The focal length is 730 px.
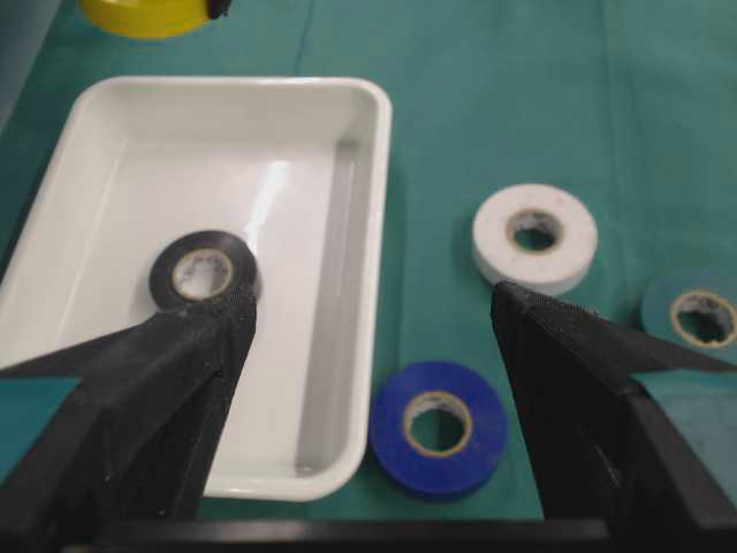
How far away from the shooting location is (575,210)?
0.47m

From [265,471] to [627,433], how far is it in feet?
1.14

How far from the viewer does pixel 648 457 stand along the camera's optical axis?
0.08m

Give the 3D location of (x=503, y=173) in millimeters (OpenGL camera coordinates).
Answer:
(101, 68, -514)

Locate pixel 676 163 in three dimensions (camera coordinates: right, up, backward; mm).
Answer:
(221, 75, -510)

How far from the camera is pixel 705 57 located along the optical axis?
56.3cm

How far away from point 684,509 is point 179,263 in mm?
423

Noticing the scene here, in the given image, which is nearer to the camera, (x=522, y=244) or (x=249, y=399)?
(x=249, y=399)

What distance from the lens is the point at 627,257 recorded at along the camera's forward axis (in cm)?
47.1

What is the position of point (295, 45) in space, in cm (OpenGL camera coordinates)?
(-5.2, 18.4, -59.8)

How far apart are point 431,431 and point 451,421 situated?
13mm

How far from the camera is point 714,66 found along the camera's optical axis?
55.7cm

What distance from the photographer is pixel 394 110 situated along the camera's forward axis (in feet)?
1.81

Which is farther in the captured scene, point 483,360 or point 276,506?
point 483,360

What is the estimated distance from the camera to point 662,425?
0.262ft

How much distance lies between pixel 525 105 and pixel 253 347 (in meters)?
0.27

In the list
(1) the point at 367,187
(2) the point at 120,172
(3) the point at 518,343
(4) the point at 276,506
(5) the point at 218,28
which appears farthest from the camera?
(5) the point at 218,28

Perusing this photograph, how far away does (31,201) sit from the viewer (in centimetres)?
53.1

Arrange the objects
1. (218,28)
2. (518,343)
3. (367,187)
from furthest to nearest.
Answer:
(218,28)
(367,187)
(518,343)

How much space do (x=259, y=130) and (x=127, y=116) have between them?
0.10 metres

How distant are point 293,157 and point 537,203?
179mm

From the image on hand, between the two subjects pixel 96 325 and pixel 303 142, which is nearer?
pixel 96 325

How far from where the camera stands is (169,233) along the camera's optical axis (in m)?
0.50
